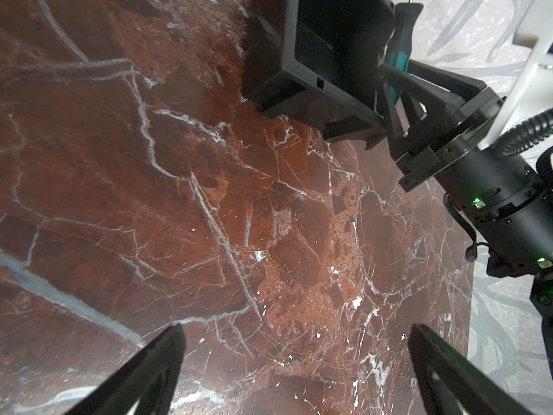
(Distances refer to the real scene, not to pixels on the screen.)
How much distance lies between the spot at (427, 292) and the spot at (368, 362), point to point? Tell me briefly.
Straight line: 8.6 in.
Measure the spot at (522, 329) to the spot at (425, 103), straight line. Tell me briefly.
roughly 30.6 in
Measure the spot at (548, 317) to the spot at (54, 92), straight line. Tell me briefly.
Around 14.0 in.
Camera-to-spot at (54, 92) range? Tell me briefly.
Roughly 5.9 in.
